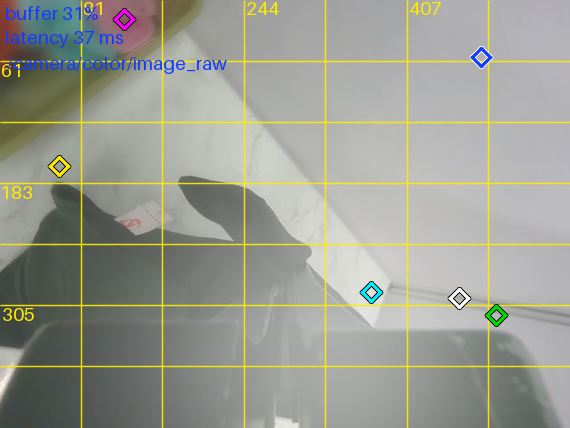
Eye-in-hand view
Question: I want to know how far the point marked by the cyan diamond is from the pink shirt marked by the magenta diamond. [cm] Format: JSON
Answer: {"value_cm": 82.9}

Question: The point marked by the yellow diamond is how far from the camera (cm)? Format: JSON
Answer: {"value_cm": 44.3}

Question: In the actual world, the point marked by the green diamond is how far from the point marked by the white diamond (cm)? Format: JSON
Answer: {"value_cm": 9.4}

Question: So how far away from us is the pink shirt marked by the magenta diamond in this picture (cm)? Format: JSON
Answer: {"value_cm": 40.4}

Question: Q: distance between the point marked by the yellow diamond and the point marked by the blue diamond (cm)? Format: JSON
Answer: {"value_cm": 53.2}

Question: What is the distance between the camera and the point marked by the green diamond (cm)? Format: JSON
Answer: {"value_cm": 86.9}

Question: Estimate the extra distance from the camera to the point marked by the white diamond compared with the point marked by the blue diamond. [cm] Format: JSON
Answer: {"value_cm": 53.8}

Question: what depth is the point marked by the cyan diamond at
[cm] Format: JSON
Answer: {"value_cm": 96.8}

